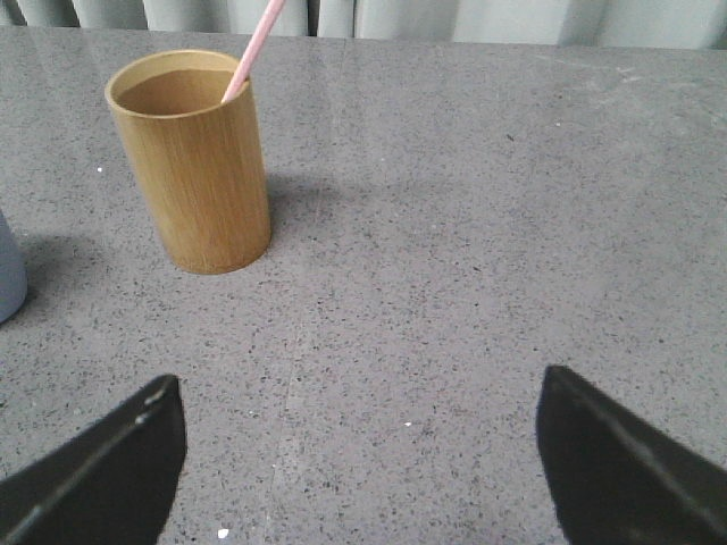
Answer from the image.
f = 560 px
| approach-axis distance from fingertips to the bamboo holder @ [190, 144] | 9 inches |
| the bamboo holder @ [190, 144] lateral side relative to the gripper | left |
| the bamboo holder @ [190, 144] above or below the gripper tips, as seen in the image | above |
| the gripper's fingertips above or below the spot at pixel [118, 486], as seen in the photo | above |
